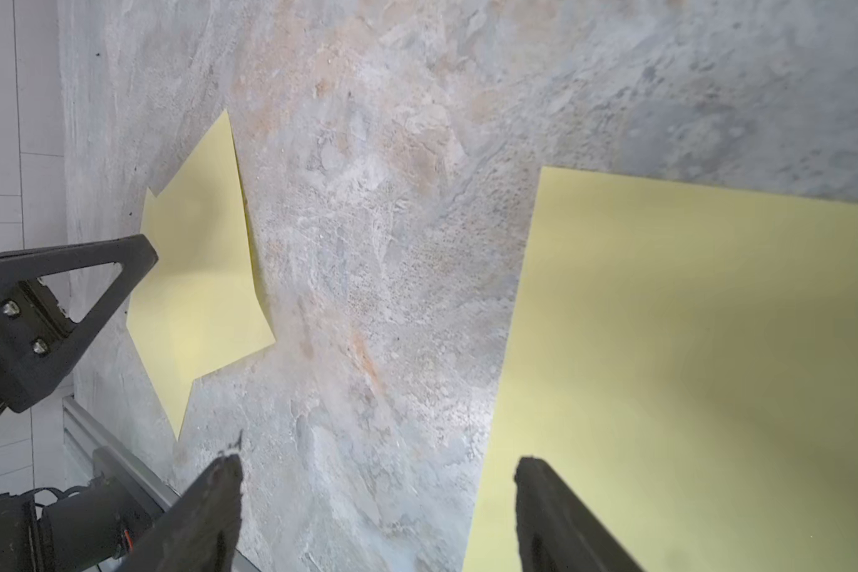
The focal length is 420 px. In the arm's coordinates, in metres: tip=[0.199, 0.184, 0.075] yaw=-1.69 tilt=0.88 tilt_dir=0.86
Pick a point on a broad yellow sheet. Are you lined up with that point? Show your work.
Broad yellow sheet: at (746, 380)
Going straight down, the gripper lands at: (518, 393)
Error right in the picture ≈ 0.058 m
Error up in the picture ≈ 0.018 m
Picture right, in the arm's axes = (cos(yaw), sin(yaw)) = (cos(-1.69), sin(-1.69)) = (-0.119, -0.993)
Picture up, in the arm's axes = (-sin(yaw), cos(yaw)) = (0.993, -0.119)
Move = error right × picture right + error up × picture up = 0.058 × (-0.119, -0.993) + 0.018 × (0.993, -0.119) = (0.011, -0.060) m
Goal = tip + move = (0.199, 0.184) + (0.011, -0.060) = (0.210, 0.124) m
Length of the move = √(0.011² + (-0.060)²) = 0.061 m
Lined up (within 0.02 m)? 0.061 ≥ 0.02, so no
